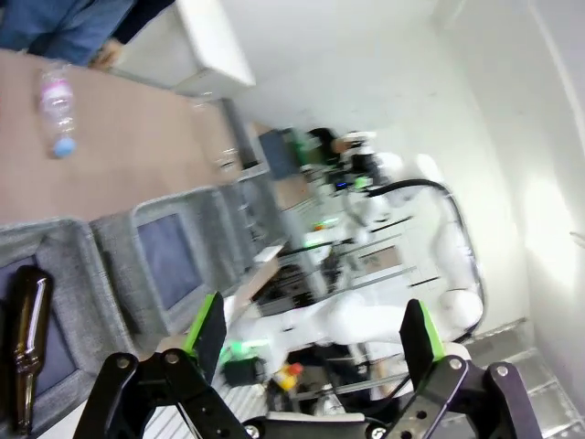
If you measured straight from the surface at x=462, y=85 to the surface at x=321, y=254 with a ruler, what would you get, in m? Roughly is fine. 2.4m
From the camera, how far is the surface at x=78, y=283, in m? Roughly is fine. 0.4m
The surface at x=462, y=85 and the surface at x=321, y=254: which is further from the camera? the surface at x=462, y=85
